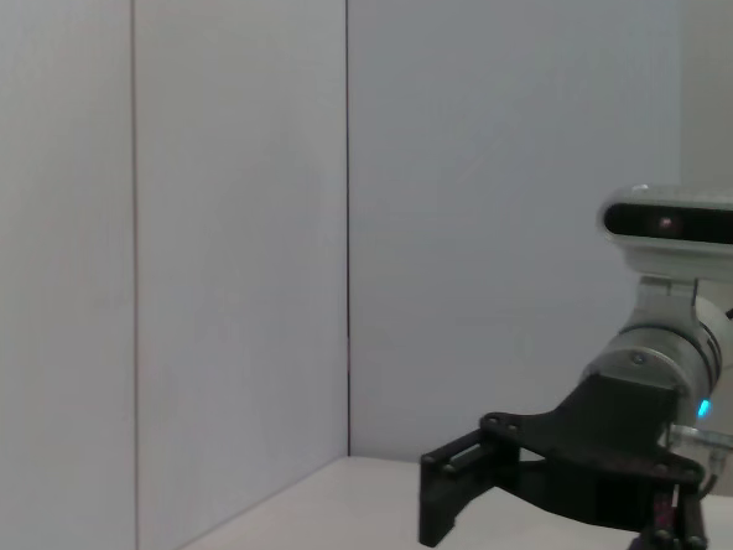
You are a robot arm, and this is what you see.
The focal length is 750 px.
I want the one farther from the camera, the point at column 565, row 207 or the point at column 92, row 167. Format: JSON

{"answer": "point at column 565, row 207"}

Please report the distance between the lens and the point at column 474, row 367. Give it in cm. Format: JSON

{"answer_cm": 88.2}

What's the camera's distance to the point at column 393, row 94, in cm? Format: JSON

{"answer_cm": 89.8}

